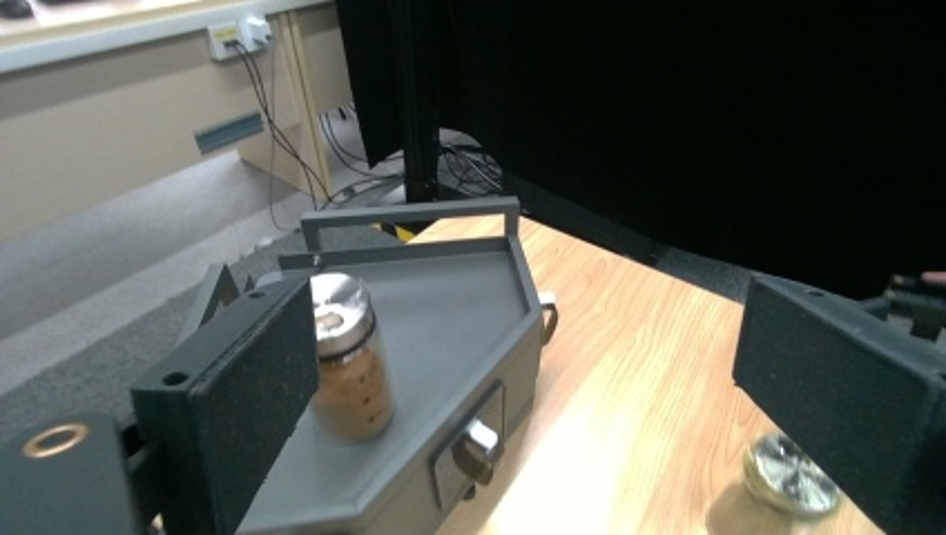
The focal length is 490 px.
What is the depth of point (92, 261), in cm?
189.0
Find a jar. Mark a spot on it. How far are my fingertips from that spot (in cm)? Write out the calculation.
Where the fingertips would meet: at (514, 300), depth: about 11.4 cm
Jar: at (349, 368), depth: about 33.5 cm
Forward = object depth - fingertip depth = 33.5 - 11.4 = 22.1 cm
Right of the fingertips: about -9.6 cm
Down from the fingertips: about 6.2 cm
Distance = sqrt(forward^2 + right^2 + down^2) = sqrt(22.1^2 + (-9.6)^2 + 6.2^2) = 24.9 cm
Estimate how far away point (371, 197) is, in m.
2.193
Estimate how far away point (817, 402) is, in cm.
8.2
